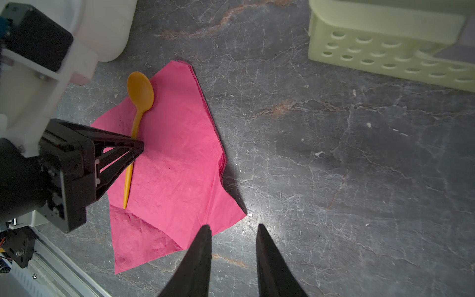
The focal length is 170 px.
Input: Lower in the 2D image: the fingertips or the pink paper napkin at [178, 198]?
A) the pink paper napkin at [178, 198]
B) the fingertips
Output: B
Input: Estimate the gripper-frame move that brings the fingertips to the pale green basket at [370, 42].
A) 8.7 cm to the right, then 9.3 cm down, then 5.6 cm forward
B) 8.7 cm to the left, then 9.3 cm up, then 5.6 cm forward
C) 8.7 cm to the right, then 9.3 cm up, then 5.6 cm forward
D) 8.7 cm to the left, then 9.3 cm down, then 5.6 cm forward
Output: C
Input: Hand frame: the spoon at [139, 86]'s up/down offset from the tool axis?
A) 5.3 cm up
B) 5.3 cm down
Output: A
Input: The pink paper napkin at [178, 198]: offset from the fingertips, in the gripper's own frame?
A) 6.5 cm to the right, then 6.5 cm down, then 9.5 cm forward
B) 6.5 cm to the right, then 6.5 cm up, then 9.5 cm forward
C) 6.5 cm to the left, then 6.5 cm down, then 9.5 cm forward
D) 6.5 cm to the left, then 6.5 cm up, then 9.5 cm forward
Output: C
